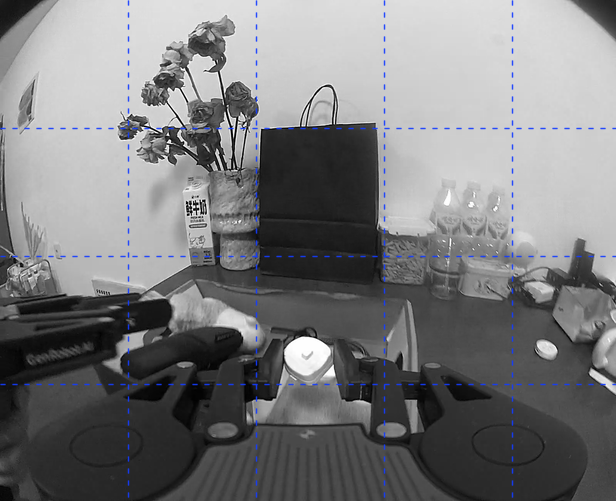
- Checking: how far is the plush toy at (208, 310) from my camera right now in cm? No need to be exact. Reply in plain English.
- Roughly 37 cm.
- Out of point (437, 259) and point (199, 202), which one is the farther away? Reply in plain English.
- Point (199, 202) is deeper.
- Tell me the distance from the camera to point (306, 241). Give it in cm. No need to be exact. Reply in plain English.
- 61 cm, roughly.
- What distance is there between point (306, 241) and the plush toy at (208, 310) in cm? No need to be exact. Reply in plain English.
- Somewhere around 30 cm.
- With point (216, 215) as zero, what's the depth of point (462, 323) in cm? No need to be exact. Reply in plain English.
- Approximately -21 cm.
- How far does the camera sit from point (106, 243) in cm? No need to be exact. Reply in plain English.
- Roughly 98 cm from the viewpoint.
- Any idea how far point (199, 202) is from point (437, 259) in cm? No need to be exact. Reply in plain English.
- Roughly 58 cm in a straight line.
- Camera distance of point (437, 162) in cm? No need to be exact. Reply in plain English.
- It's about 57 cm away.
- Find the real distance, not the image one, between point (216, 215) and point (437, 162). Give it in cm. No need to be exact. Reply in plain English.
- Best guess: 53 cm.
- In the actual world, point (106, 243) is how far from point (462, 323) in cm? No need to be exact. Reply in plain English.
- Somewhere around 127 cm.
